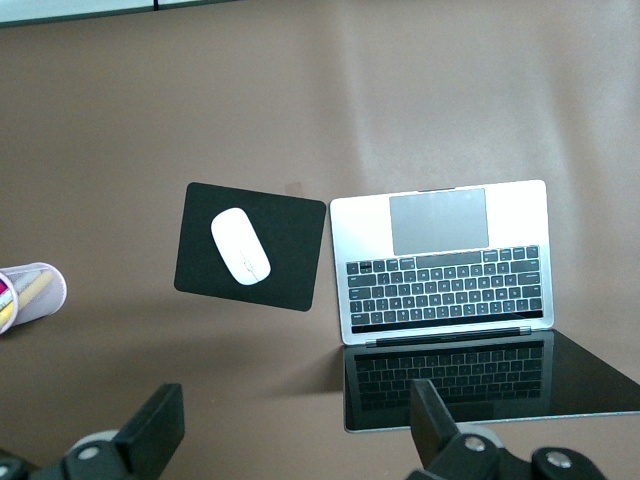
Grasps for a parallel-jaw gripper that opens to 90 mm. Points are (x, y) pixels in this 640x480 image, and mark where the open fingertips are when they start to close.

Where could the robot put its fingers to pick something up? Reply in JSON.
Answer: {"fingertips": [[218, 257], [265, 235]]}

